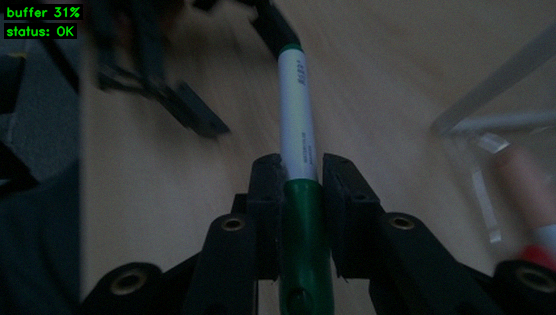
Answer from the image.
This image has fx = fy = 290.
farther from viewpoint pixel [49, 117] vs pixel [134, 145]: Pixel [49, 117]
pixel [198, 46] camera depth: 0.223 m
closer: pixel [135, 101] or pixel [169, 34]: Pixel [135, 101]
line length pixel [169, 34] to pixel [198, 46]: 0.029 m
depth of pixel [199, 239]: 0.147 m
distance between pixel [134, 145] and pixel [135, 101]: 0.036 m
